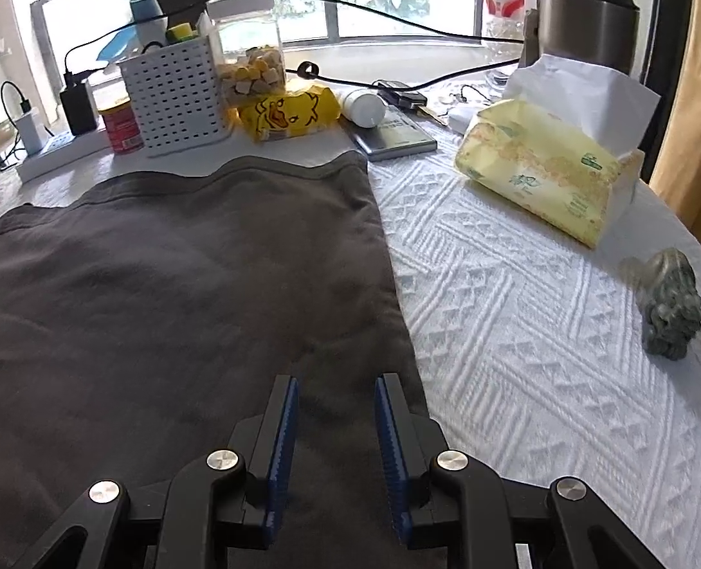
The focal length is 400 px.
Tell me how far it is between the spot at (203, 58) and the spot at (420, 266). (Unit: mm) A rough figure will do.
276 mm.
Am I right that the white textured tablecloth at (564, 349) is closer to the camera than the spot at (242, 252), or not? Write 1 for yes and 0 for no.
1
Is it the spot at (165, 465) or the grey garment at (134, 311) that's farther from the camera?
The grey garment at (134, 311).
